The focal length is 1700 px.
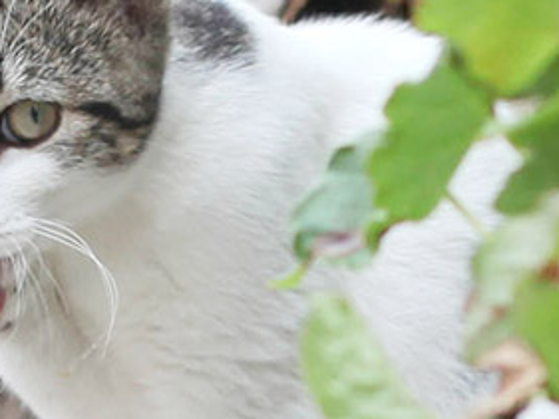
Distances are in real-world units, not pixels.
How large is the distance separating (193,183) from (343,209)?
2.30 ft

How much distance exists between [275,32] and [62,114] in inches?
12.0

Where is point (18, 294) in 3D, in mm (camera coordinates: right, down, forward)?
(-269, 89, 1750)

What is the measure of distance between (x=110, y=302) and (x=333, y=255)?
0.75 metres

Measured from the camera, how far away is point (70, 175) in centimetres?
168

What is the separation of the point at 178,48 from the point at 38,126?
7.6 inches

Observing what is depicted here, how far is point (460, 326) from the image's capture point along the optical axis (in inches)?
71.1

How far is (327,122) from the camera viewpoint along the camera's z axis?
1.85 metres

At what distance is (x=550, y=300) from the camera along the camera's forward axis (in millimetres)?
842

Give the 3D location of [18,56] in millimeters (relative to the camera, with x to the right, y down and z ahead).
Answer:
(-263, -155, 1704)

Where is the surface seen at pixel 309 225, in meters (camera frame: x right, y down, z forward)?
(0.02, 0.01, 1.06)

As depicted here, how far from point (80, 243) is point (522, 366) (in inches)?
33.1

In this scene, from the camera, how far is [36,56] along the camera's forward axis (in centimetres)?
171

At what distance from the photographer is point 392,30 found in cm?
207

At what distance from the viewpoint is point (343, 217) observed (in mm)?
1048

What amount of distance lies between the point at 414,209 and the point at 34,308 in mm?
885

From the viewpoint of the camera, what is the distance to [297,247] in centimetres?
106

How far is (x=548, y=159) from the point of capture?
902 mm
